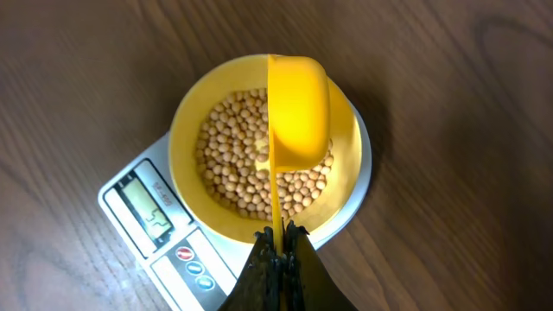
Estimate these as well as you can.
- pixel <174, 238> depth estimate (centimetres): 23.1
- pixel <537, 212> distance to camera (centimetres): 24.4
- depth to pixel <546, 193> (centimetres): 24.6
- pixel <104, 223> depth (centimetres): 25.3
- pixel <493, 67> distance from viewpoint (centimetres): 25.9
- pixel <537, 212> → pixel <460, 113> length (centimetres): 10.8
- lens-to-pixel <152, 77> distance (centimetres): 26.7
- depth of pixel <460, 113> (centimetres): 25.5
